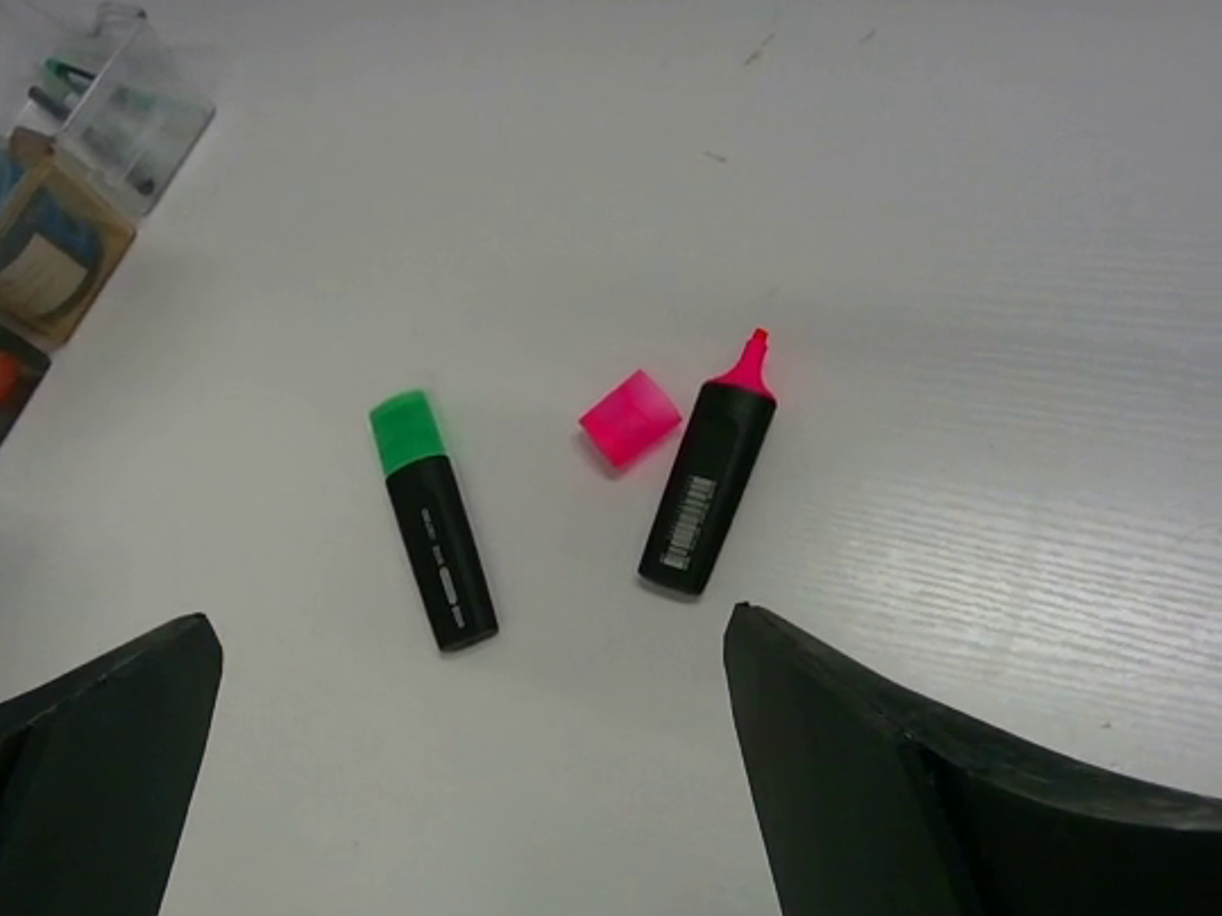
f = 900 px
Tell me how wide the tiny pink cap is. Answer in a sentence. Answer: Measured across, the tiny pink cap comes to 31 mm.
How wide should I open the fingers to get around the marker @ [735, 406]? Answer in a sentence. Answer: Side to side, the width of the marker @ [735, 406] is about 25 mm.
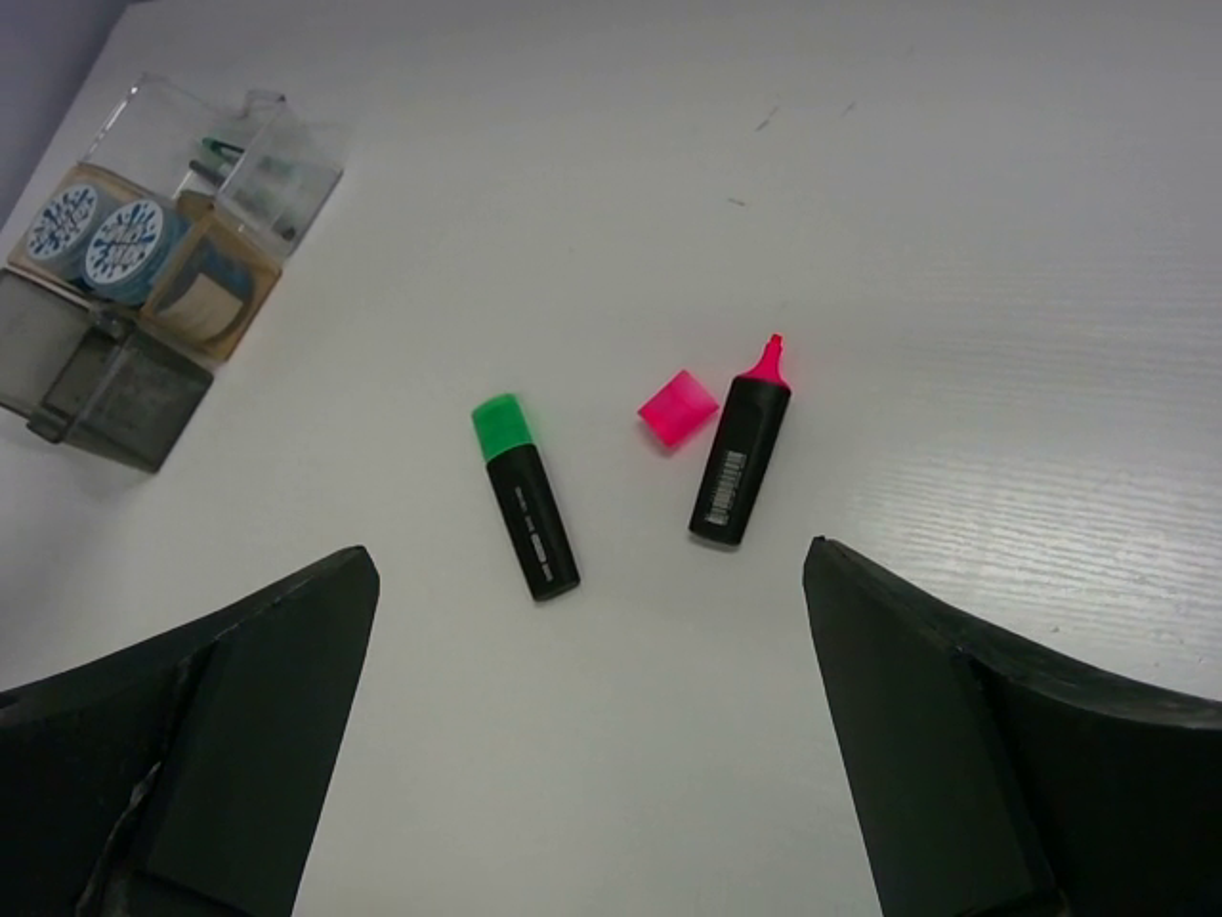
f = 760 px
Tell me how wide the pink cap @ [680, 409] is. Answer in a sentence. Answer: Measured across, the pink cap @ [680, 409] comes to 30 mm.
